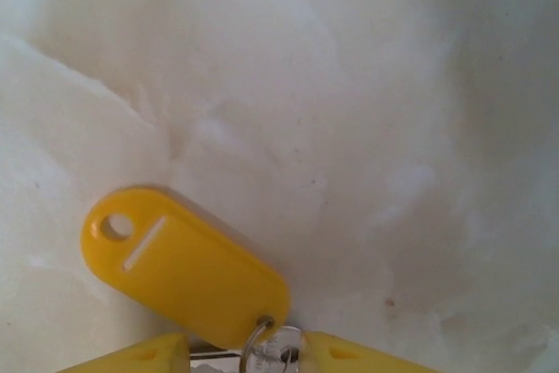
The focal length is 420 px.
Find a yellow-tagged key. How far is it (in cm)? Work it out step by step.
Position in the image: (174, 264)
Endpoints: (159, 313), (211, 226)
Span in pixels = √((211 - 159)² + (313 - 226)²) = 101 px
Physical span ≈ 2.2 cm
Distance = focal length × physical span / span in pixels = 420 × 2.2 / 101 = 9.1 cm
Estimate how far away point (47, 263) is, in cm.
8.4
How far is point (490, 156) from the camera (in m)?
0.097
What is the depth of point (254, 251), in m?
0.093
